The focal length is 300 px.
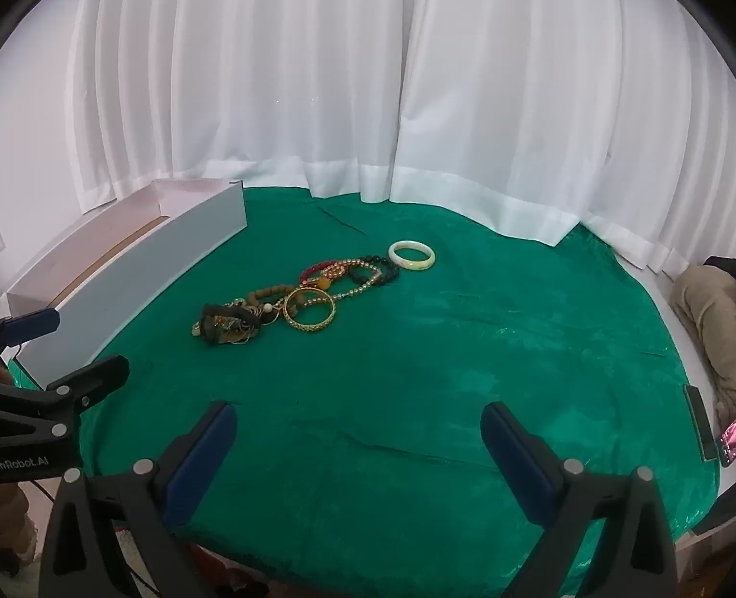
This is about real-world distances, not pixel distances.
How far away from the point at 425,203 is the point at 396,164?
0.119m

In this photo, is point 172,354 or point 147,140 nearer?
point 172,354

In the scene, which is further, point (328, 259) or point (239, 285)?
point (328, 259)

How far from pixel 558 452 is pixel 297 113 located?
79.0cm

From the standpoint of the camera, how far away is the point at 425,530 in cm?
18.5

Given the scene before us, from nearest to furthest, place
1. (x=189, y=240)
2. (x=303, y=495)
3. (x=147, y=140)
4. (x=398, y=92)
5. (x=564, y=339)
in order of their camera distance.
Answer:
(x=303, y=495) < (x=564, y=339) < (x=189, y=240) < (x=398, y=92) < (x=147, y=140)

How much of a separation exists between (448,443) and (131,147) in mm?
1133

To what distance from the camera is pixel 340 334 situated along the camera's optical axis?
35.2 centimetres

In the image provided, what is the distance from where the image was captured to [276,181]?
28.46 inches

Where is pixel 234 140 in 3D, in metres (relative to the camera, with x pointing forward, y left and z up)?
(0.656, 0.352, 0.430)

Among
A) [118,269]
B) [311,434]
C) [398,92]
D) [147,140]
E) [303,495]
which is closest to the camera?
[303,495]

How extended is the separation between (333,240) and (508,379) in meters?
0.368

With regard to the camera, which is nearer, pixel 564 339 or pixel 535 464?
pixel 535 464

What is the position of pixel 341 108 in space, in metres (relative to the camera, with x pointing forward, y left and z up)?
(0.570, 0.056, 0.433)

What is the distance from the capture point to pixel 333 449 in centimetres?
24.0

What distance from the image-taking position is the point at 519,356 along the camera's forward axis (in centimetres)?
33.6

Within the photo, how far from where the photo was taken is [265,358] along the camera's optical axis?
31.5 centimetres

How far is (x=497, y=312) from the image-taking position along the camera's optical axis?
1.310ft

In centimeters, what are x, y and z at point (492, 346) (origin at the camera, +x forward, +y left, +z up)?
(34.8, -15.7, -5.8)

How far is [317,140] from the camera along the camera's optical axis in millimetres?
597

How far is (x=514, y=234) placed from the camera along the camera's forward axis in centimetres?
59.7

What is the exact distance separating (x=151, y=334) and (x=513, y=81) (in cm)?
77.2

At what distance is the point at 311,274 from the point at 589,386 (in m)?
0.431
